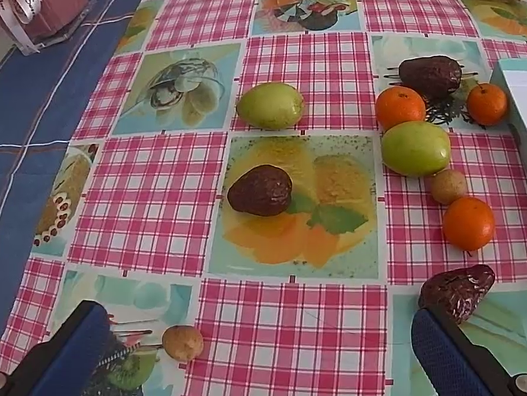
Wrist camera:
Question: Which direction, left or right, is a sideways-moving arm going if it passes over the small tan fruit located at x=447, y=187 before the small brown fruit located at x=262, y=192?
Answer: left

Question: Does the small tan fruit located at x=447, y=187 appear somewhere other than left of the photo's centre?
Answer: yes

